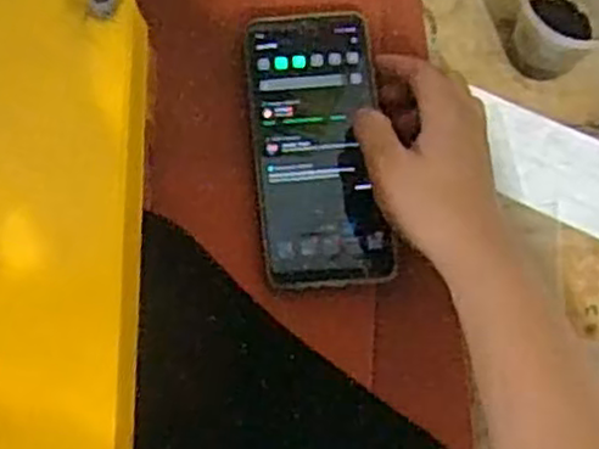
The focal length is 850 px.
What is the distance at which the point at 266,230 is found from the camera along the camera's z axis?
1.602ft

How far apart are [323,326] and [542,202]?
15.5cm

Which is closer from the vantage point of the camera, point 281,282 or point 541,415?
point 541,415

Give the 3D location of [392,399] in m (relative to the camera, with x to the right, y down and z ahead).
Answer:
(0.054, 0.102, 0.493)

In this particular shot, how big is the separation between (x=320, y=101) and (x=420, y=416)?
19.4 centimetres

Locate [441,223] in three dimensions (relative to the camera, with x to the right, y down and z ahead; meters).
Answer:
(0.070, -0.001, 0.424)

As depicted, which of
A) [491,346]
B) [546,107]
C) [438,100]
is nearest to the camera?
[491,346]

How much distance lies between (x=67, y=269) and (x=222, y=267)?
0.134 metres

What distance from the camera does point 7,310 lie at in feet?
1.154

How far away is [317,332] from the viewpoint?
0.488 m

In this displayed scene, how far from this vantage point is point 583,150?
1.724ft

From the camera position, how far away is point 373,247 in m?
0.490

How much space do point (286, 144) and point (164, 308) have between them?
0.119m

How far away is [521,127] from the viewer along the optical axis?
1.731 ft

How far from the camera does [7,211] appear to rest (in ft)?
1.174

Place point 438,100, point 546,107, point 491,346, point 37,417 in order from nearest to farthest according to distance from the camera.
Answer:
point 37,417, point 491,346, point 438,100, point 546,107

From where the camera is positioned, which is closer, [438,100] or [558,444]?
[558,444]

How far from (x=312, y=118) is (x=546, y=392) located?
21.5 cm

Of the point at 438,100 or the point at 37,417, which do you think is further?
the point at 438,100

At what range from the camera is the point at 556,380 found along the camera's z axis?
36.7 cm

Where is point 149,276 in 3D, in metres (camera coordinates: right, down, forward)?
(-0.083, 0.029, 0.464)

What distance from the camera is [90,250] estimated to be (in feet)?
1.156

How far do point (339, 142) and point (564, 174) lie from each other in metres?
0.141
